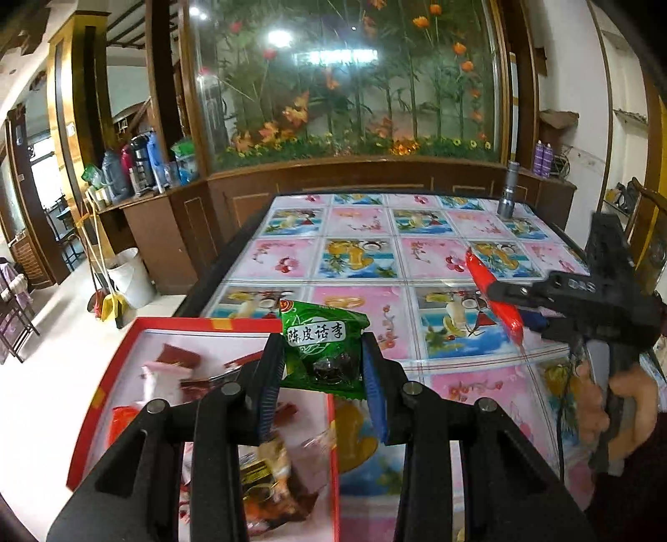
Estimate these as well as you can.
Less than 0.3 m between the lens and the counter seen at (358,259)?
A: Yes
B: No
B
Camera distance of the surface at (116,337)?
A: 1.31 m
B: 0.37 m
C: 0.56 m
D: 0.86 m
A
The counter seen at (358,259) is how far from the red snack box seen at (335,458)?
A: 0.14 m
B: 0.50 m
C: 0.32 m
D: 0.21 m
C
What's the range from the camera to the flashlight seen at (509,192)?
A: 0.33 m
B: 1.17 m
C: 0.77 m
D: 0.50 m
D
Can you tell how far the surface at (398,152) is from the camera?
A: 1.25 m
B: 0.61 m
A
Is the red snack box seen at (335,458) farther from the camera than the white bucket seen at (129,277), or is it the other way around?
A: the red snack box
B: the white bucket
B
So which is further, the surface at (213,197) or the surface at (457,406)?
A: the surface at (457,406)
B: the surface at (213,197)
B
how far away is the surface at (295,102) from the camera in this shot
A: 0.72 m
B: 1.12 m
B
